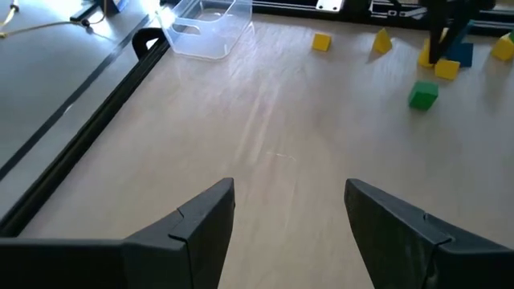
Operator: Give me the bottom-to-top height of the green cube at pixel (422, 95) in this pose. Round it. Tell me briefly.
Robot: It stands 0.03m high.
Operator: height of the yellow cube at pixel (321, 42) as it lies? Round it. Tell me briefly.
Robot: Its top is 0.02m up.
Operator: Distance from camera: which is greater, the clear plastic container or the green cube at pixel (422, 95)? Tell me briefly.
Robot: The clear plastic container is deeper.
